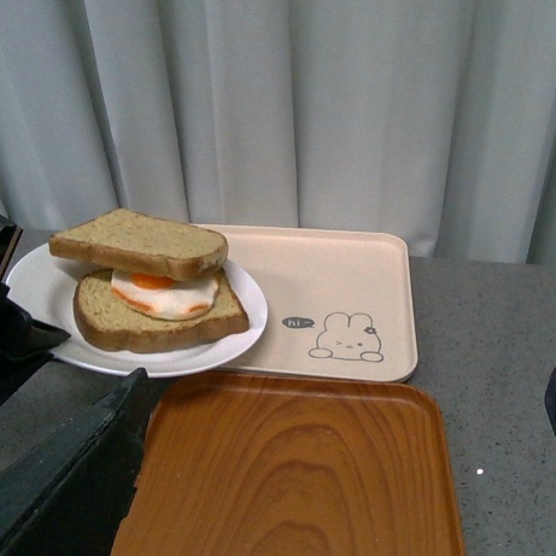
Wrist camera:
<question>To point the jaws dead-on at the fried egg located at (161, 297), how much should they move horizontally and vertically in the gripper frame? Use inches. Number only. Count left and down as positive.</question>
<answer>[5.1, 6.2]</answer>
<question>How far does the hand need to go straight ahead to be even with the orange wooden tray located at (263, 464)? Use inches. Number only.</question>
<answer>6.0</answer>
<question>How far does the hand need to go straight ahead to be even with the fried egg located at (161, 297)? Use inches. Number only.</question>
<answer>10.8</answer>
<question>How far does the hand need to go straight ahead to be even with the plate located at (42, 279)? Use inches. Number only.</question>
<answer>12.0</answer>
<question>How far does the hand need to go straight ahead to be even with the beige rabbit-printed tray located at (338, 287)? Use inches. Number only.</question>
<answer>14.8</answer>
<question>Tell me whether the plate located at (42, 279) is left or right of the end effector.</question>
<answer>left</answer>
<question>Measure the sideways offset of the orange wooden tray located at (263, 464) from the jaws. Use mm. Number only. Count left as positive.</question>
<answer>35</answer>
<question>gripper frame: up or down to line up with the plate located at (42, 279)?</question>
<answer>down</answer>
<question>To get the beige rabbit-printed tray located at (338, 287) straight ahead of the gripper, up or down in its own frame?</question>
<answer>down</answer>
